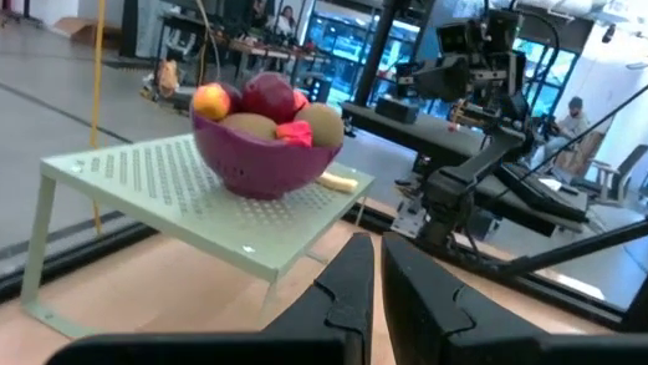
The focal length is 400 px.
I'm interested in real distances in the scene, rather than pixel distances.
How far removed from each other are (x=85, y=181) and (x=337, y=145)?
0.702ft

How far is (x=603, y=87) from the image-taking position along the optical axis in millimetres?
4356

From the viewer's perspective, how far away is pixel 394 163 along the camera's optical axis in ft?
12.075

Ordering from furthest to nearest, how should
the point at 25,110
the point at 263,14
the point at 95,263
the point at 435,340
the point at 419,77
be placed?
the point at 263,14
the point at 25,110
the point at 419,77
the point at 95,263
the point at 435,340

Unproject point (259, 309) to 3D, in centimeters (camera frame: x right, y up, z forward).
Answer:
(-7.5, -14.8, 47.6)

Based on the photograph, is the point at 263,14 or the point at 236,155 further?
the point at 263,14

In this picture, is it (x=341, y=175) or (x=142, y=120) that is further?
(x=142, y=120)

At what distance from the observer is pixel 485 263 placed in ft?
2.383

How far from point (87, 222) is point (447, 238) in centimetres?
193.4

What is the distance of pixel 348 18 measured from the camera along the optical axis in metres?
4.484

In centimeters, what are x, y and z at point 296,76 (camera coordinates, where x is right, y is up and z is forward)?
(-31.4, 122.4, 464.9)

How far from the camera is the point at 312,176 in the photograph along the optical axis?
1.232 feet

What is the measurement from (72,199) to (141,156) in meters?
2.166

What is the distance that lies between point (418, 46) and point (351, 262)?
110.4cm

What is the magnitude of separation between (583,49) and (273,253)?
5.396 meters

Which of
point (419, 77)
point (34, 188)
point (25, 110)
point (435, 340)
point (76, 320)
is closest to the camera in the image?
point (435, 340)

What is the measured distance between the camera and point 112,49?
487.9 cm

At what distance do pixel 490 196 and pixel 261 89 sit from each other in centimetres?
87.7

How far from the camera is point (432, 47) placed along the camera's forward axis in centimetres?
110.6

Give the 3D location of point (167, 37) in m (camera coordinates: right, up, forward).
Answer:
(-1.741, 1.607, 4.486)

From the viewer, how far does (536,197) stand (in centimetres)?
104.1

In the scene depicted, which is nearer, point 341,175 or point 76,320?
point 76,320

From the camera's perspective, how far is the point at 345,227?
75.6cm
